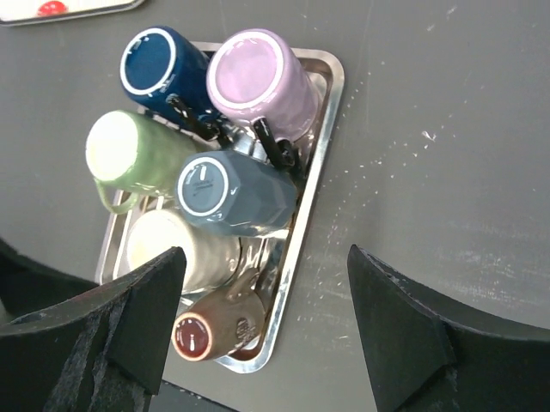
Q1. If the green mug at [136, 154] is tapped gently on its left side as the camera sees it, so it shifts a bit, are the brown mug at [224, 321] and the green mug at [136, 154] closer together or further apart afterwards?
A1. closer together

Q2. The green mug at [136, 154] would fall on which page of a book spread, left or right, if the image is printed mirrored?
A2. right

